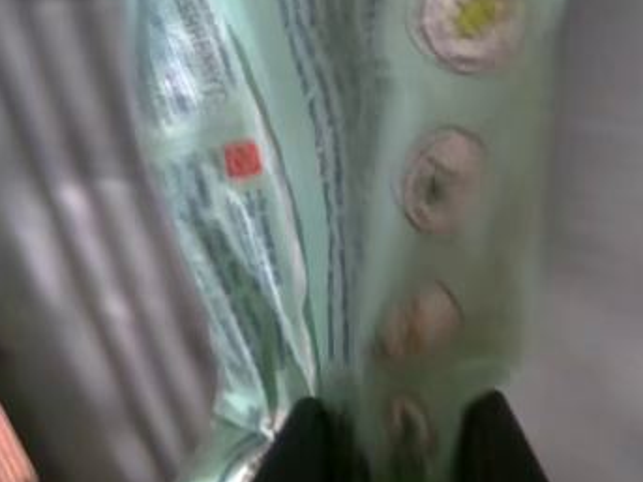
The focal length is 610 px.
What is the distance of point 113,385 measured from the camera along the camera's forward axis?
6.42 inches

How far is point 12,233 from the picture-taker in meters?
0.141

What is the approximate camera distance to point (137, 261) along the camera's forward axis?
0.478ft

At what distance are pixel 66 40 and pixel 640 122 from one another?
0.371ft

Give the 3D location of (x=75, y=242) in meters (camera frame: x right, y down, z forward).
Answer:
(-0.055, 0.000, 0.144)

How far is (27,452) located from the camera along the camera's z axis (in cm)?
15.4

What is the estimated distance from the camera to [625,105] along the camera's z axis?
10.9 centimetres

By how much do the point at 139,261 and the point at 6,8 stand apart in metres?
0.059

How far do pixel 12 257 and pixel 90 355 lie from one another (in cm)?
3.1

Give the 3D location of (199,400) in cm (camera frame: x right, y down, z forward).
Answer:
(-3.1, 4.1, 16.2)

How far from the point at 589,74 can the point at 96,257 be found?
0.373 ft

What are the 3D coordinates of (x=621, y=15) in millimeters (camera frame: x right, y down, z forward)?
(54, -40, 102)

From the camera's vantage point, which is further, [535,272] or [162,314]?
[162,314]

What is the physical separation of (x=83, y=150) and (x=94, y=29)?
26 millimetres

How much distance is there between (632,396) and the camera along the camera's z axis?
138 millimetres

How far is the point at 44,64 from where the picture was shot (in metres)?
0.127

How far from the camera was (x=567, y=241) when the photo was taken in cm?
12.4

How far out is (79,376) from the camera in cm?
16.0

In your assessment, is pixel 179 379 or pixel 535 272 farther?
pixel 179 379

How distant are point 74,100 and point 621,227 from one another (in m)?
0.116
